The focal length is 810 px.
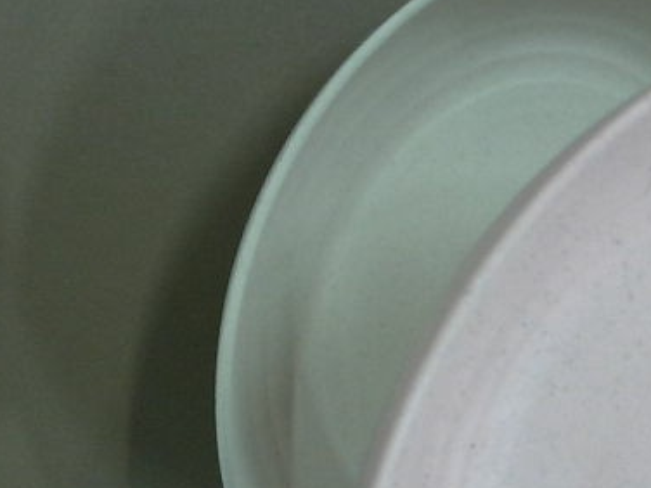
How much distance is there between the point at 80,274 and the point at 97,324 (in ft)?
0.04

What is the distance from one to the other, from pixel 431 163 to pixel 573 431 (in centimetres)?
8.1

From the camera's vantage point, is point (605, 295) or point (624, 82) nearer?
point (605, 295)

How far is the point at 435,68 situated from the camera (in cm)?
21.7

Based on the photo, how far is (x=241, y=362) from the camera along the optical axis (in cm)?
20.6

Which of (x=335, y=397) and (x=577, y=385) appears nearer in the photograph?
(x=577, y=385)

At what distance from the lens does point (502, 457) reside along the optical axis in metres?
0.18

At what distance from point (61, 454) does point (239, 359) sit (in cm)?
5.0

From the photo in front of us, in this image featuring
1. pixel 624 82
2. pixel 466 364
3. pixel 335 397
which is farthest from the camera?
pixel 624 82

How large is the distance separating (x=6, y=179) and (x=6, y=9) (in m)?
0.04

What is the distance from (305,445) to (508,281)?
3.46 inches

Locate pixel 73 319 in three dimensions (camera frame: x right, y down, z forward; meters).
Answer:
(-0.061, 0.018, 0.193)

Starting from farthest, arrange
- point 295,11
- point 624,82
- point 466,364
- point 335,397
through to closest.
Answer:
point 624,82 → point 335,397 → point 295,11 → point 466,364

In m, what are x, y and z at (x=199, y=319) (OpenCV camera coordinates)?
(-0.032, 0.019, 0.207)

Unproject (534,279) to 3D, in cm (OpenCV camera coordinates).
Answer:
(4.3, 0.7, 17.0)

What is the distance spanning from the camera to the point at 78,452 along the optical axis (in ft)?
0.66

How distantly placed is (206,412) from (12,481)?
50 millimetres

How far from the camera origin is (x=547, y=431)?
181 millimetres

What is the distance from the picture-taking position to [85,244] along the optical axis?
0.19m

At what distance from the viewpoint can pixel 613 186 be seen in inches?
6.75

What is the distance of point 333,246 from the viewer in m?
0.22

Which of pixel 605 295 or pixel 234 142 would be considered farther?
pixel 234 142

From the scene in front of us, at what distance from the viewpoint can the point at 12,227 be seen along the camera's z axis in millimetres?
184
